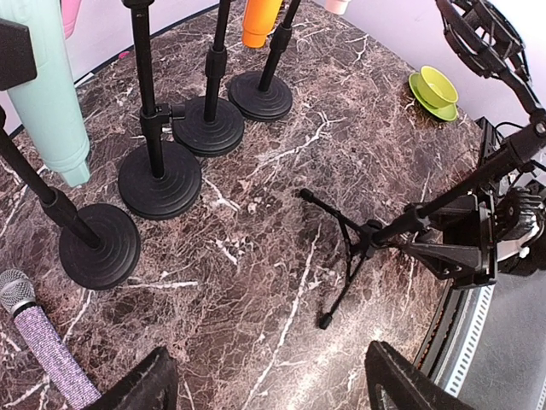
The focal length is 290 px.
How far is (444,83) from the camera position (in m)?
0.581

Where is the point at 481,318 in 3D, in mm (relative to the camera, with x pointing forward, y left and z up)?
(406, -392, -203)

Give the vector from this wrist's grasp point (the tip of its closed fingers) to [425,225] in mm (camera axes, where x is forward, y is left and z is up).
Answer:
(160, -150, 36)

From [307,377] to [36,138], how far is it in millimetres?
362

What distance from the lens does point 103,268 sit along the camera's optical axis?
301 millimetres

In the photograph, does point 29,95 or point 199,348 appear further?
point 199,348

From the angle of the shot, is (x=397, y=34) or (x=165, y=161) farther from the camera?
(x=397, y=34)

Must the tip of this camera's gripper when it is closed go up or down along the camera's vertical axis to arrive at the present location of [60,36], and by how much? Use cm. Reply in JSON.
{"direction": "up", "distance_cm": 12.5}

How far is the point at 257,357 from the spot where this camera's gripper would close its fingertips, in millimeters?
260

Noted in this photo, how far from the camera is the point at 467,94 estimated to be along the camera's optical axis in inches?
26.00

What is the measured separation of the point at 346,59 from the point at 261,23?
0.420 metres

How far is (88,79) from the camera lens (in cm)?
41.5

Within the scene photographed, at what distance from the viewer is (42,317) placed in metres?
0.251

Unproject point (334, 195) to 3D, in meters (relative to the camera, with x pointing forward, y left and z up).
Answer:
(0.431, -0.103, 0.017)

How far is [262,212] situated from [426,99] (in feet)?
1.566

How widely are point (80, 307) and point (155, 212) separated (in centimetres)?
15.4

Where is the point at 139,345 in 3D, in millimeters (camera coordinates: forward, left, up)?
(293, 147, -161)

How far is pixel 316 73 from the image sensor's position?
0.534 metres

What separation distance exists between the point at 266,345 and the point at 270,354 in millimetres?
12

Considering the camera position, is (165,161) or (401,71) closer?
(165,161)

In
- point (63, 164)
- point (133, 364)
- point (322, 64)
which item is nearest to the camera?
point (63, 164)

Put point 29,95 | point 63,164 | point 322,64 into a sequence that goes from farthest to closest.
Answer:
point 322,64 → point 63,164 → point 29,95

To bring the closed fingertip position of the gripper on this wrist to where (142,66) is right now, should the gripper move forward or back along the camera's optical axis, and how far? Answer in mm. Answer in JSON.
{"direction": "forward", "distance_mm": 96}

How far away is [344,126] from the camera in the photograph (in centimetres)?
49.2

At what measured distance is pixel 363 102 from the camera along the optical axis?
0.534 m

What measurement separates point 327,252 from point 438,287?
0.693 feet

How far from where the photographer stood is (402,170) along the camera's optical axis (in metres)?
0.487
